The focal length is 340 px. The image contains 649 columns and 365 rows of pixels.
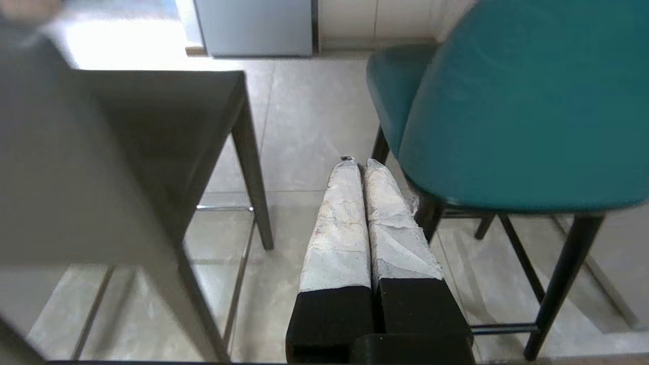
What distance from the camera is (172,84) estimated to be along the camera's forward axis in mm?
598

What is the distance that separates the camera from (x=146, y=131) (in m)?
0.494

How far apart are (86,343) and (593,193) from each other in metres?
1.073

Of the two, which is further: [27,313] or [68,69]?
[27,313]

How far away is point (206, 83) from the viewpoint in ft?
1.976

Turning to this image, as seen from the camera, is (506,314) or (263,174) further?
(263,174)

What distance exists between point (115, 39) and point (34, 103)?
2.465m

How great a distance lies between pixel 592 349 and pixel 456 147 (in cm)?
82.7

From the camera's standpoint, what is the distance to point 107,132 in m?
0.264

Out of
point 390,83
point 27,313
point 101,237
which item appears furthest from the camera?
point 27,313

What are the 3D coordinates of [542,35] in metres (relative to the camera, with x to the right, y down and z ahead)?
(0.168, -0.114, 0.261)

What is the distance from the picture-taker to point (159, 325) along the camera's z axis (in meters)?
0.864

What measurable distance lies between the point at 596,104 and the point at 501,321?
75.8 cm

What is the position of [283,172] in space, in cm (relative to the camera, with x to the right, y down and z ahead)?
(-15.7, -3.8, 131.0)

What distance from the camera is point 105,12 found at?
8.533 feet

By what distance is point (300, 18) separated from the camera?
1.894m

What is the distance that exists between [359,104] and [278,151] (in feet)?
1.707

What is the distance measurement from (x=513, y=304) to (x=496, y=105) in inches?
31.70

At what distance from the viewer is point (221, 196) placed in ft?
3.978

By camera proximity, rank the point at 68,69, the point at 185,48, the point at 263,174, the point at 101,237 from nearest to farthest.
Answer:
the point at 68,69
the point at 101,237
the point at 263,174
the point at 185,48

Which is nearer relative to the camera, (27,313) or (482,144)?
(482,144)

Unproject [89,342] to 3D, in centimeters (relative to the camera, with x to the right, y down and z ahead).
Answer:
(-57.7, 39.3, 83.2)

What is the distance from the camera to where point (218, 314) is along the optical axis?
0.895m
